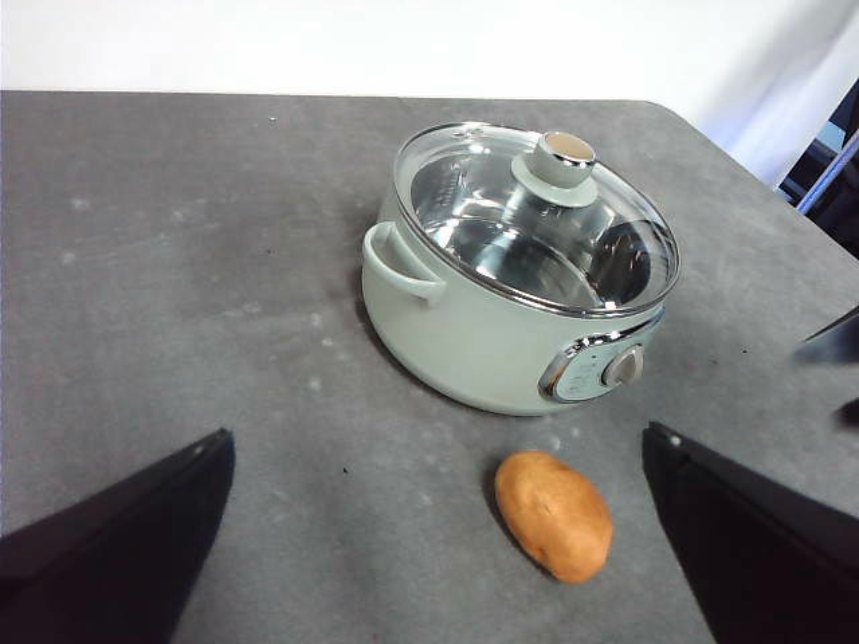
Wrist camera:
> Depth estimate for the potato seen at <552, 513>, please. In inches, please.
15.6 inches
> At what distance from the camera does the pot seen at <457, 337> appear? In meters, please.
0.438 meters
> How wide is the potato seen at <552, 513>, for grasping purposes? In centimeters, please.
6.5 centimeters
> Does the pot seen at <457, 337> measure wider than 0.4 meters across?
Nope
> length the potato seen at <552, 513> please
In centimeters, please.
9.2 centimeters
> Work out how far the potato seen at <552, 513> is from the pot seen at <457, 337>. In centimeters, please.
13.5 centimeters
